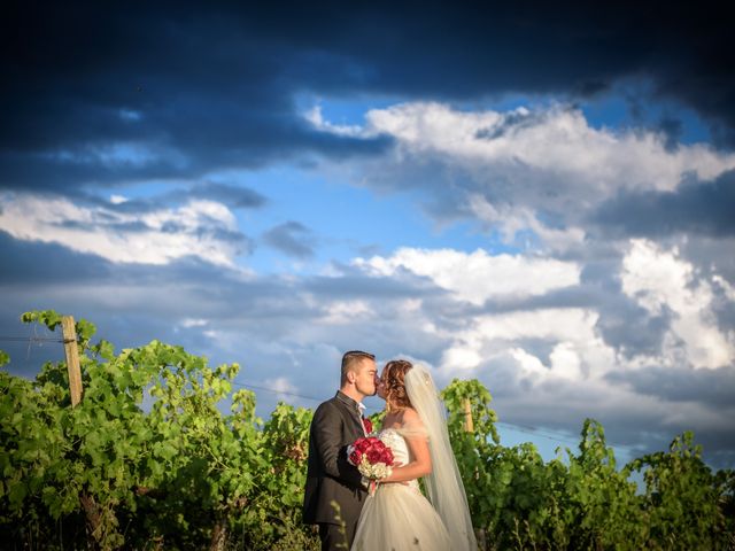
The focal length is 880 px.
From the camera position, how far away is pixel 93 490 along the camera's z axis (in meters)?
10.1

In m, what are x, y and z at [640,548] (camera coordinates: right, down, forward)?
(2.87, 2.87, 9.20)

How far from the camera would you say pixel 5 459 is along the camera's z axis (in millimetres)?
9852

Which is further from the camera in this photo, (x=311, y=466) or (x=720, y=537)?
(x=720, y=537)

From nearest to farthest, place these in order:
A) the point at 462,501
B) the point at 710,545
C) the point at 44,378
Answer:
the point at 462,501, the point at 710,545, the point at 44,378

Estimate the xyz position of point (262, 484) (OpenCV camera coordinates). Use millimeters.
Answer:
(-1295, 2582, 10781)

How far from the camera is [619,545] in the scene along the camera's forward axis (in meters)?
9.25

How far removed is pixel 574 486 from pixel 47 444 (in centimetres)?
593

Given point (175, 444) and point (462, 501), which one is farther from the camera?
point (175, 444)

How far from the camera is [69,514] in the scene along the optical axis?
1105cm

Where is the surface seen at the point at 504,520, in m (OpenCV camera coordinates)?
(1.56, 2.78, 9.93)

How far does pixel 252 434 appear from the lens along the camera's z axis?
426 inches

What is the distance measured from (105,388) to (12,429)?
1.10 metres

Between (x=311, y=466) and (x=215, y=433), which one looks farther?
(x=215, y=433)

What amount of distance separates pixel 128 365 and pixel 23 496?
6.07 ft

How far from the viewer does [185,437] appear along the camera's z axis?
1094cm

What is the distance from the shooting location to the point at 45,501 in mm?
9828

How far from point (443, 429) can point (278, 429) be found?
4665 millimetres

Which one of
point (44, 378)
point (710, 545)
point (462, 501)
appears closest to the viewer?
point (462, 501)

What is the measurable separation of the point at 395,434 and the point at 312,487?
92 centimetres

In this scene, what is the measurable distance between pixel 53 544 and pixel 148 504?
3.87 feet

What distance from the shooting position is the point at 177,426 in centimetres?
1065

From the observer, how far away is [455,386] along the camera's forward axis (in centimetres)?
1084
